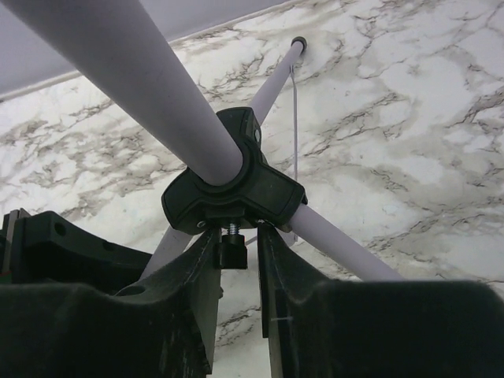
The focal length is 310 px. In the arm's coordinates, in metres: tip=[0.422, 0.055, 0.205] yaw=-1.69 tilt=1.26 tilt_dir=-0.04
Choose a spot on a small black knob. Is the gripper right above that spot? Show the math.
Small black knob: pixel (233, 253)
Where the gripper would land: (242, 231)
Offset right in the image ≈ 0.000 m
Offset up in the image ≈ -0.012 m
Image right, in the arm's axes = (cos(yaw), sin(yaw)) = (cos(-1.69), sin(-1.69)) = (-0.119, -0.993)
Image up, in the arm's axes = (-sin(yaw), cos(yaw)) = (0.993, -0.119)
Move = offset right * image right + offset up * image up = 0.000 * (-0.119, -0.993) + (-0.012) * (0.993, -0.119) = (-0.012, 0.001) m
Target = tip + move = (0.422, 0.055) + (-0.012, 0.001) = (0.410, 0.056) m
Length of the move = sqrt((-0.012)^2 + 0.001^2) = 0.012 m
Lined up (within 0.02 m)? 0.012 < 0.02, so yes
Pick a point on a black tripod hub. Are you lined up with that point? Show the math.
Black tripod hub: pixel (236, 185)
Where the gripper would land: (242, 231)
Offset right in the image ≈ 0.009 m
Offset up in the image ≈ 0.009 m
Image right, in the arm's axes = (cos(yaw), sin(yaw)) = (cos(-1.69), sin(-1.69)) = (-0.119, -0.993)
Image up, in the arm's axes = (-sin(yaw), cos(yaw)) = (0.993, -0.119)
Move = offset right * image right + offset up * image up = 0.009 * (-0.119, -0.993) + 0.009 * (0.993, -0.119) = (0.008, -0.010) m
Target = tip + move = (0.422, 0.055) + (0.008, -0.010) = (0.430, 0.045) m
Length of the move = sqrt(0.008^2 + (-0.010)^2) = 0.013 m
Lined up (within 0.02 m)? 0.013 < 0.02, so yes
